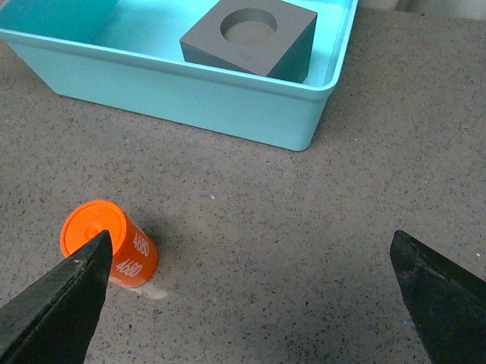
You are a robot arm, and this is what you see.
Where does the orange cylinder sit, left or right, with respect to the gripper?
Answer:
Pretty sure it's left.
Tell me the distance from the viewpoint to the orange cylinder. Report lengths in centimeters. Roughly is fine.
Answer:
Roughly 23 centimeters.
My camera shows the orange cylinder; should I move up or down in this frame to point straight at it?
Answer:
That's a move down.
